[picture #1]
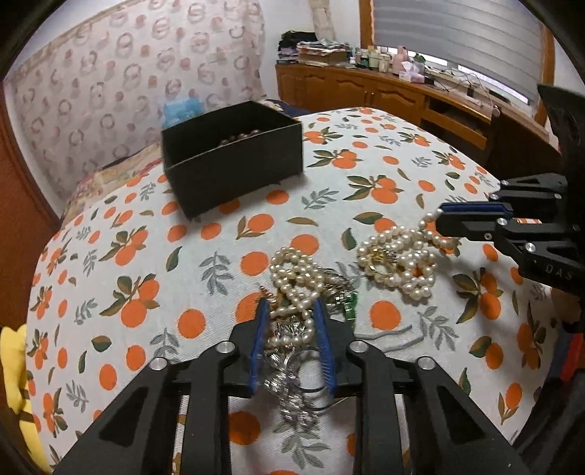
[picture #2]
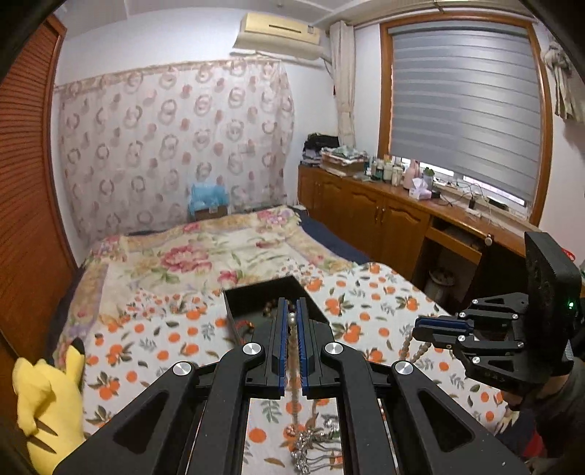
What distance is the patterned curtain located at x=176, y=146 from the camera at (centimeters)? 163.2
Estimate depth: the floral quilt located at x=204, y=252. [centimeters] 110.7
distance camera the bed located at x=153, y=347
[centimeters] 29.2
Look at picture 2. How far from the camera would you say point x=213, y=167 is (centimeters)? 191.1
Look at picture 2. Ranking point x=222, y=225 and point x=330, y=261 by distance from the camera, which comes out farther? point x=222, y=225
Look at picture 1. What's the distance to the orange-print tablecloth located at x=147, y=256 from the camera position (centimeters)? 16.8
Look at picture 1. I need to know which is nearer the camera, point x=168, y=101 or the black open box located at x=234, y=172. black open box located at x=234, y=172
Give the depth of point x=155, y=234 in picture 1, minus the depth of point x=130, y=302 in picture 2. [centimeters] -51.2
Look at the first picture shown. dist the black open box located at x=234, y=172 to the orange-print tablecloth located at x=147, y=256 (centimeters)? 10.8
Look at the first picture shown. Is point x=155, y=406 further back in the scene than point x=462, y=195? No.
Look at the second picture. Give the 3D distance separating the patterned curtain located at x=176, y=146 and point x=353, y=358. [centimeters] 209.6
